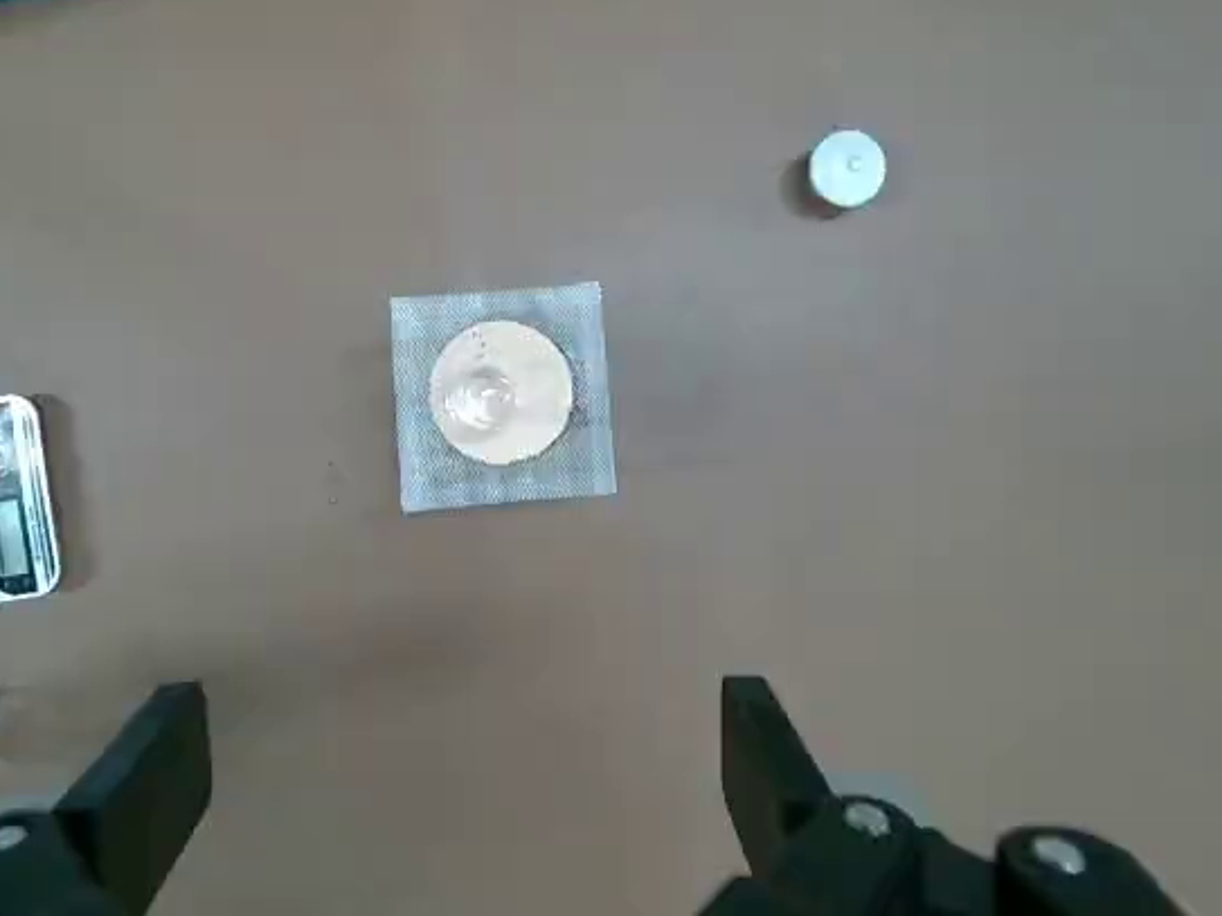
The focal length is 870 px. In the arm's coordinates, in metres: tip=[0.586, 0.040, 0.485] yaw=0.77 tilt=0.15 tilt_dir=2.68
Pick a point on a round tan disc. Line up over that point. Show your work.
Round tan disc: at (500, 385)
Spot straight below the gripper: (540, 489)
Gap right in the image ≈ -0.022 m
Gap up in the image ≈ 0.060 m
Image right, in the arm's axes = (cos(yaw), sin(yaw)) = (cos(0.77), sin(0.77)) = (0.718, 0.696)
Image up, in the arm's axes = (-sin(yaw), cos(yaw)) = (-0.696, 0.718)
Move = gap right × image right + gap up × image up = -0.022 × (0.718, 0.696) + 0.060 × (-0.696, 0.718) = (-0.058, 0.028) m
New position = tip + move = (0.586, 0.040) + (-0.058, 0.028) = (0.528, 0.068) m
Length of the move = √((-0.058)² + 0.028²) = 0.064 m
Lined up already (within 0.02 m)? 0.064 ≥ 0.02, so no
